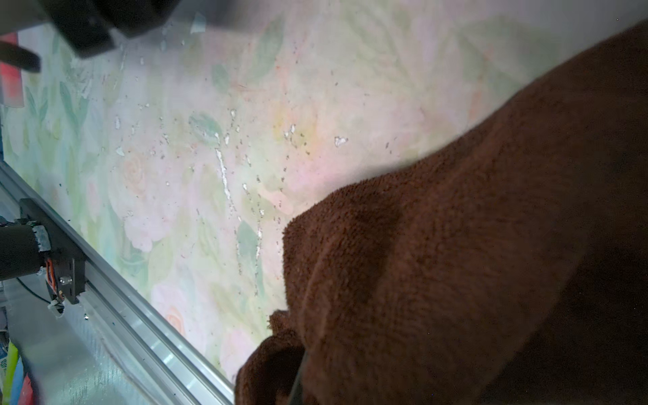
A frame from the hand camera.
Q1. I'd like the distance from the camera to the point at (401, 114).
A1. 10.3 centimeters

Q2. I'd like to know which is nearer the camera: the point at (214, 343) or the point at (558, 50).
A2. The point at (558, 50)

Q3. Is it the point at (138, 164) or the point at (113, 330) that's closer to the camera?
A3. The point at (138, 164)

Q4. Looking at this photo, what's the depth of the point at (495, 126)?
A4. 8.6 centimeters

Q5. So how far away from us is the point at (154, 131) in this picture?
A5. 18.9 centimeters

